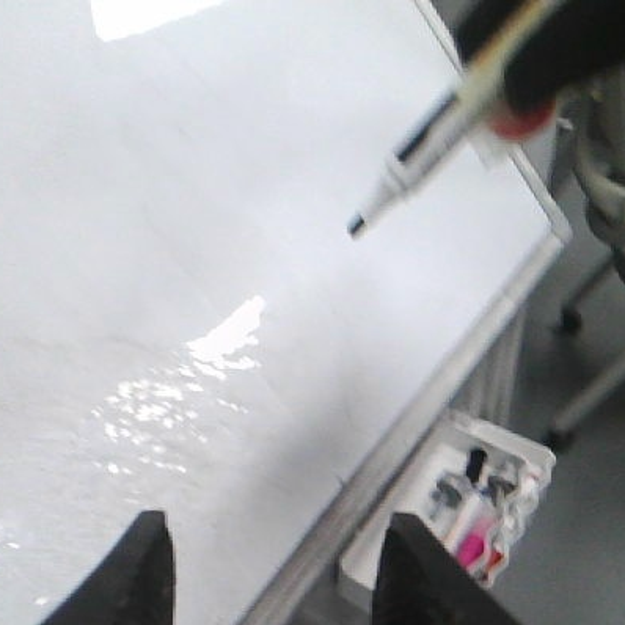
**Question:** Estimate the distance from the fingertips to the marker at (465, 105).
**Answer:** About 20.3 centimeters.

